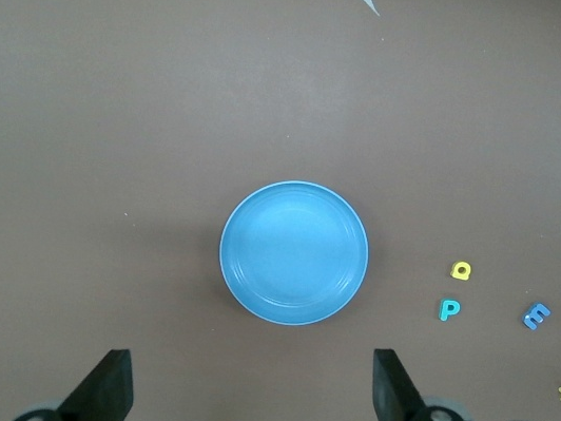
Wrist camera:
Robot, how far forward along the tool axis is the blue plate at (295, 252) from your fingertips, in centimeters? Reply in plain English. Projected onto the approach axis, the distance from the fingertips to the blue plate at (295, 252) comes to 39.8 centimeters.
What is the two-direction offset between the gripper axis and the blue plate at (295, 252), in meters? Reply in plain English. To center the blue plate at (295, 252) on the tool axis, the gripper moves 0.032 meters to the right and 0.039 meters down.
